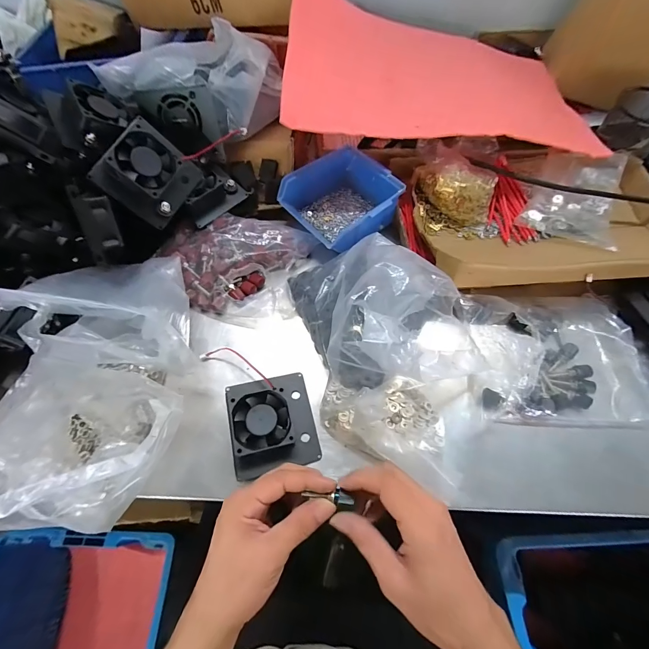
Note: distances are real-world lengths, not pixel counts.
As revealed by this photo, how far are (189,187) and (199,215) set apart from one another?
3.6 centimetres

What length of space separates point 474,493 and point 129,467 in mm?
334

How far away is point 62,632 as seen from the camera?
879 mm

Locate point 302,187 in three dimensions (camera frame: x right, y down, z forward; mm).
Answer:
(-32, -197, 480)

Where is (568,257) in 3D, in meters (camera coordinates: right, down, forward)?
(0.306, -0.084, 0.417)

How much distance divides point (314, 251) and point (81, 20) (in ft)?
1.82

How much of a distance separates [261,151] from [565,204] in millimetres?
444

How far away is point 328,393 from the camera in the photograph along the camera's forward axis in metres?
0.37

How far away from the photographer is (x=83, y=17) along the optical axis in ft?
1.80

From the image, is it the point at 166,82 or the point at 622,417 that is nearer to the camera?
the point at 622,417

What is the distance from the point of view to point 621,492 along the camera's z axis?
0.33m

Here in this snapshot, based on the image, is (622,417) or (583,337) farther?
(583,337)

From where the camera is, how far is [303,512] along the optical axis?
0.856 ft

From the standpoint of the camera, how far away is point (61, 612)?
896 mm

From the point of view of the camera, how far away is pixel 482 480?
1.091 ft

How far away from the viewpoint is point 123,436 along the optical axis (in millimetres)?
339

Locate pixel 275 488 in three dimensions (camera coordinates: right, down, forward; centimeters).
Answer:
(-4.0, 13.1, 26.6)

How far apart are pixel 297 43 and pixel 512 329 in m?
0.47

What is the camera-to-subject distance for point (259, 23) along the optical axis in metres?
0.52

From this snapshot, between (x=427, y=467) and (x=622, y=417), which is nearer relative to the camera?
(x=427, y=467)

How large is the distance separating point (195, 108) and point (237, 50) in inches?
3.33

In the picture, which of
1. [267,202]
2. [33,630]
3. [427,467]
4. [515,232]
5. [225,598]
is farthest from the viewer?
[33,630]

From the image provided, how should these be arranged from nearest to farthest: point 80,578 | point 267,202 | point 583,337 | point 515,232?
point 583,337, point 515,232, point 267,202, point 80,578
